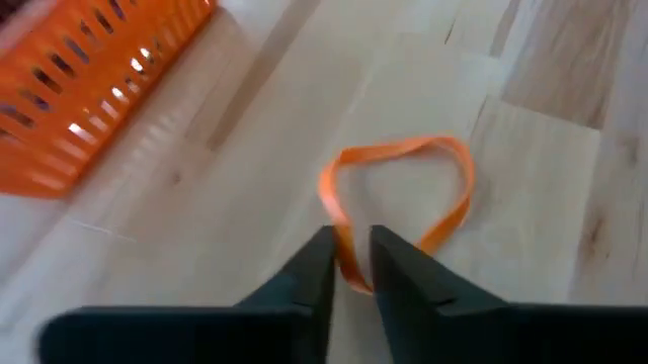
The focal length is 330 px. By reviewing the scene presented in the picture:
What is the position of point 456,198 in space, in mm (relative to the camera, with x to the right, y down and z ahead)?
(47, 5, 118)

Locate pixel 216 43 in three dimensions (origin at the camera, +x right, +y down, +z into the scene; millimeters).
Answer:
(-54, -69, 159)

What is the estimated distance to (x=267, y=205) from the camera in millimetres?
124

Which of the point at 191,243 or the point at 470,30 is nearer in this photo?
the point at 191,243

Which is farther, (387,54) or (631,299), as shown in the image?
(387,54)

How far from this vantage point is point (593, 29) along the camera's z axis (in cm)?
14.2

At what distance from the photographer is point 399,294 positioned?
7.6 cm

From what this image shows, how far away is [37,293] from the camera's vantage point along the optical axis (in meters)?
0.118

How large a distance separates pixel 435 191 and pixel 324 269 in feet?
0.211

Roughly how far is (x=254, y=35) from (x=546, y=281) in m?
0.158

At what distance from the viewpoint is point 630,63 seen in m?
0.134

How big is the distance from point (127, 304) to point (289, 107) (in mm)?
96

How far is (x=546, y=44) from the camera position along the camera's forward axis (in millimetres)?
141

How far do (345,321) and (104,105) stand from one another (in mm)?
127

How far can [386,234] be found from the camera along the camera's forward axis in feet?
0.320

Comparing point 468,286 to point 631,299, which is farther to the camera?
point 631,299

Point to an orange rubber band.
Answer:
(406,192)

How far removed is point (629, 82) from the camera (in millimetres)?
131
